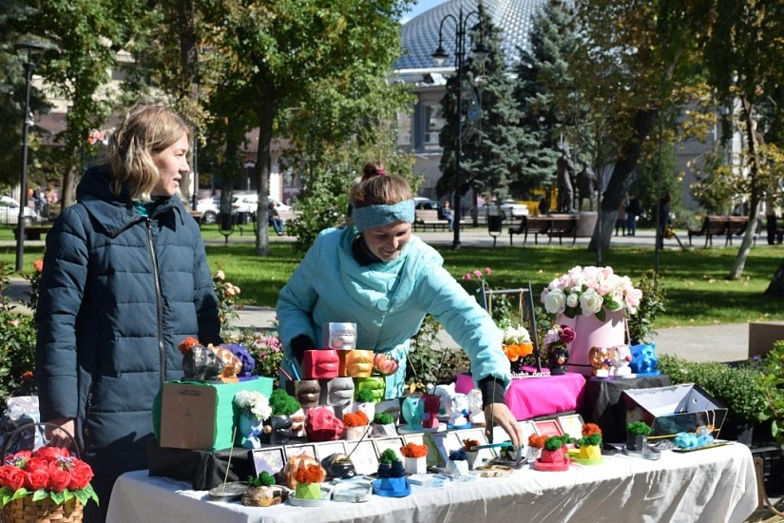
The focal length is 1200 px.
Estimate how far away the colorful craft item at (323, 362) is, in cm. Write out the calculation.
Edge pixels: (301, 364), (339, 364)
True span ~ 13.8 cm
Span in the image = 339 - 301 = 38 px
Depth = focal length * true span / span in the image = 1200 * 13.8 / 38 = 435.8 cm
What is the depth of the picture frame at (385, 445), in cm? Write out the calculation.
Edge pixels: (373, 444), (402, 444)
True span ~ 10.6 cm
Span in the image = 402 - 373 = 29 px
Depth = focal length * true span / span in the image = 1200 * 10.6 / 29 = 438.6 cm
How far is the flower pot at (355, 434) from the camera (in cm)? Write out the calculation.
Edge pixels: (344, 428), (369, 426)
True span ~ 8.9 cm
Span in the image = sqrt((369 - 344)**2 + (428 - 426)**2) = 25 px
Depth = focal length * true span / span in the image = 1200 * 8.9 / 25 = 427.2 cm
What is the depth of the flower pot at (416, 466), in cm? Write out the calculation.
Edge pixels: (403, 465), (427, 465)
True span ~ 8.1 cm
Span in the image = 427 - 403 = 24 px
Depth = focal length * true span / span in the image = 1200 * 8.1 / 24 = 405.0 cm
